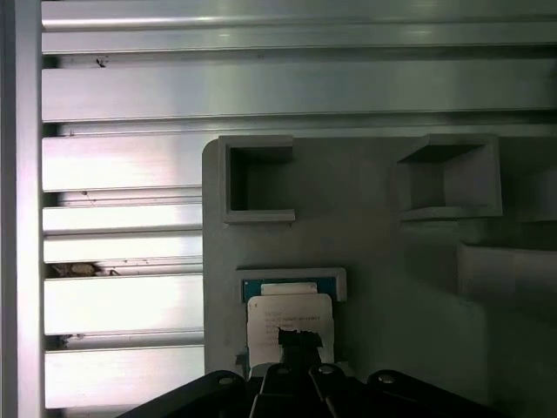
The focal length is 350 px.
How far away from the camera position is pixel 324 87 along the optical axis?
7.83 inches

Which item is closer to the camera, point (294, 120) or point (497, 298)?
point (497, 298)

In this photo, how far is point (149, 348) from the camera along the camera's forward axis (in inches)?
7.48

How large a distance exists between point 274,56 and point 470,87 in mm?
117

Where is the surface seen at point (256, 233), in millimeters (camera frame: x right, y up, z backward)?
(-11, -11, -188)

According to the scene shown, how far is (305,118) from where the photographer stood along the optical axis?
0.199 meters

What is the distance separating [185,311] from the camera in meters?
0.191

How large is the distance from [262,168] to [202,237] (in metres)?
0.050

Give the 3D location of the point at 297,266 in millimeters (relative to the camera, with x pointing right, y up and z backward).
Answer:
(11, -28, -188)

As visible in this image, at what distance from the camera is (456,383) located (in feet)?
0.617

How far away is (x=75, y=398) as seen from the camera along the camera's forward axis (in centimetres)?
18.8

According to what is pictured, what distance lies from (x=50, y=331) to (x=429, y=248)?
8.47 inches

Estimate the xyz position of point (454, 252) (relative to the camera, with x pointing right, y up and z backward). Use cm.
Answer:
(9.9, -2.2, -19.1)

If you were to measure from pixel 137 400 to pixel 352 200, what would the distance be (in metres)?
0.163

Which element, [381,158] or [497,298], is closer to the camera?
[497,298]

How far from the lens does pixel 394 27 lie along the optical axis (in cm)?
20.2

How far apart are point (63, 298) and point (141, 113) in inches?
4.41

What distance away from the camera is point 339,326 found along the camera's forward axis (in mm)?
188

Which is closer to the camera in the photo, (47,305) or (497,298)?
(497,298)

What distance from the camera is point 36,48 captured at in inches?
7.69

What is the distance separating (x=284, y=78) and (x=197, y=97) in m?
0.051
